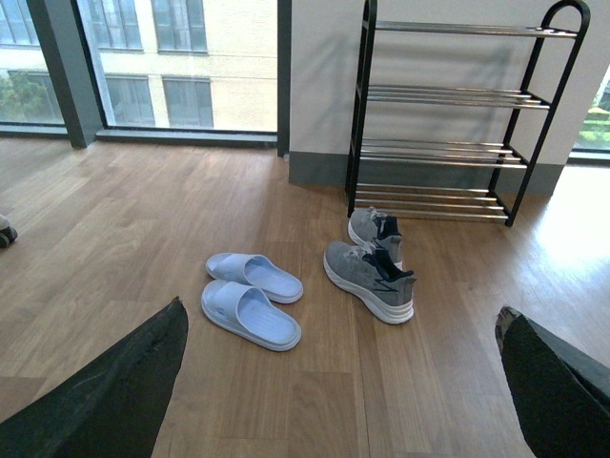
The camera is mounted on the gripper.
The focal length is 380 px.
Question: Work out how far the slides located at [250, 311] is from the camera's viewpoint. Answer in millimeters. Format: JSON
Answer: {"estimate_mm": 788}

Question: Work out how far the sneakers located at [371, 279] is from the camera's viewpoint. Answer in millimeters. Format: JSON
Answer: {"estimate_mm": 826}

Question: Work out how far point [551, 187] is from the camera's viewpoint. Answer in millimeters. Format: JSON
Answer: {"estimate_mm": 1380}

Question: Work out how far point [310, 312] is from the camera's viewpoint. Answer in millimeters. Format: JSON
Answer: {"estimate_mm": 814}

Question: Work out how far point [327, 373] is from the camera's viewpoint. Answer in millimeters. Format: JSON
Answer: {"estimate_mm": 695}

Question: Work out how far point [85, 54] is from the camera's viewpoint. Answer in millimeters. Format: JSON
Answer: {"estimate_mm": 1700}

